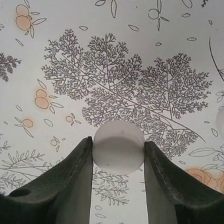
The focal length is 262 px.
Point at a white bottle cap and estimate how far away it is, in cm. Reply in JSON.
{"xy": [119, 142], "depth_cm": 13.5}
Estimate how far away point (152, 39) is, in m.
0.17
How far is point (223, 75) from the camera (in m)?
0.18
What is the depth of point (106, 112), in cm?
20.0
